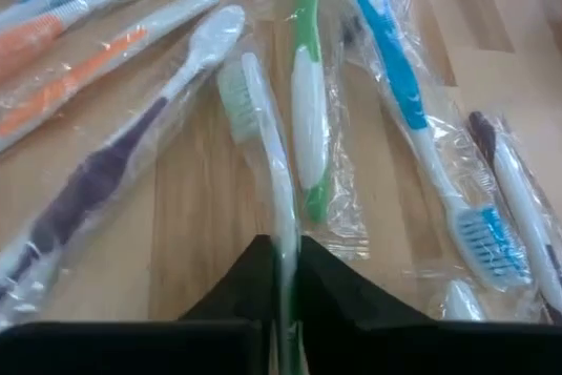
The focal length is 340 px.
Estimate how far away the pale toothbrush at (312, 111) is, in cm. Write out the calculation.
Real size: about 1.2 cm
Edge pixels: (292, 112), (327, 111)
Apparent size = sqrt((327 - 292)^2 + (112 - 111)^2) = 35 px
Depth = focal length * real size / apparent size = 340 * 1.2 / 35 = 11.7 cm
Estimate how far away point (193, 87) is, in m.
0.118
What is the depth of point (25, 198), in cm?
9.9
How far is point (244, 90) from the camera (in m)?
0.116
